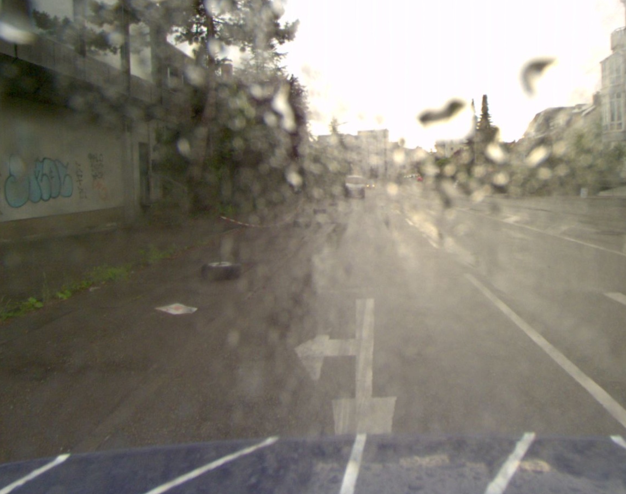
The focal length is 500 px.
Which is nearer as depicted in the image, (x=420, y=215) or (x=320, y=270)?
(x=320, y=270)

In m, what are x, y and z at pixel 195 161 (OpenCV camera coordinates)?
(-5.31, -4.06, 23.52)

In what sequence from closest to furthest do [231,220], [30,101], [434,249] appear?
[434,249] → [30,101] → [231,220]

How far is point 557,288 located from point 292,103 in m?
23.6

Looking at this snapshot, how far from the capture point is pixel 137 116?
16065 millimetres

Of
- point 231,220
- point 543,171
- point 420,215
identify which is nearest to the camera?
point 231,220

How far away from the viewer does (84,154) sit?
50.3 feet

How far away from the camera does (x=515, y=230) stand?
14.2 m

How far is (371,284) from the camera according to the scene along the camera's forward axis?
8074 millimetres

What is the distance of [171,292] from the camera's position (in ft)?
26.0

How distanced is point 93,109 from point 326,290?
9736 mm

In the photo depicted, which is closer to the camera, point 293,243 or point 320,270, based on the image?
point 320,270

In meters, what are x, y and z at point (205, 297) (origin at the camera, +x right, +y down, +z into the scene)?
(-1.49, 0.68, 7.53)

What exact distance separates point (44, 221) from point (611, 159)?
37.7 m

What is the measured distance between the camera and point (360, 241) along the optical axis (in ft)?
45.3

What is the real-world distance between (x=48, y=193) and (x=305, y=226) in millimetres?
7511

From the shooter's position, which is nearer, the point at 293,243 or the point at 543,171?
the point at 293,243

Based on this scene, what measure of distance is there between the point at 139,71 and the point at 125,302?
41.9ft

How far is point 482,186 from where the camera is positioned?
56.6 m

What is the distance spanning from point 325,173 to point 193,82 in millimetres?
22060

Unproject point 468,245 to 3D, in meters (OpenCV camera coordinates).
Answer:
(3.83, -0.04, 11.82)

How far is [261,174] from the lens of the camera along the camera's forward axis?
93.7 ft

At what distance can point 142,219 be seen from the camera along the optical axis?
18.6 metres
